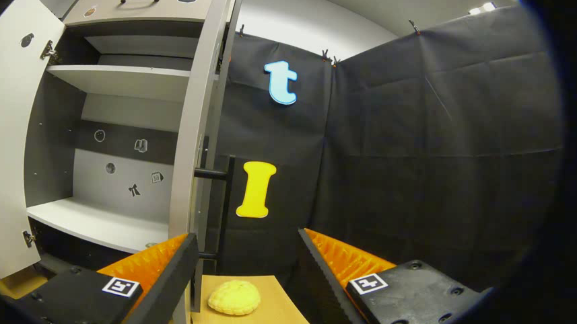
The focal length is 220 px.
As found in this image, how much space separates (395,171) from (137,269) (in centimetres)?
91.2

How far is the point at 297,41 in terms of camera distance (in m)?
1.224

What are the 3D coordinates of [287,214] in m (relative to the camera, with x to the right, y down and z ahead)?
(0.002, 0.321, 1.144)

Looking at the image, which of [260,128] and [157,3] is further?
[260,128]

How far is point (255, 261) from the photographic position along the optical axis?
3.513 ft

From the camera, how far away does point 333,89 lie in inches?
49.08

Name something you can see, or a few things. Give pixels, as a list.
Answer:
- booth wall [430, 145]

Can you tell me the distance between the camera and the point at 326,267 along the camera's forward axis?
10.0cm

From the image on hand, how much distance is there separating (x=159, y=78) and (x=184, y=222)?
0.411m

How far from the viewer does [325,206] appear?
1130 millimetres

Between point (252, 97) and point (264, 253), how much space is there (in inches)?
37.55

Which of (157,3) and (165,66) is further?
(165,66)

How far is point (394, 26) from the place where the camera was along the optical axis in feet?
7.241

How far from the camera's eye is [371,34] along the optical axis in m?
2.115

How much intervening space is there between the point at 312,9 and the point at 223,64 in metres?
2.079

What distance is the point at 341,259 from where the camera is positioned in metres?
0.107

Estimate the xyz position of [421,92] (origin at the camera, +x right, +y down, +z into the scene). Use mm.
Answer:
(578, -295, 736)
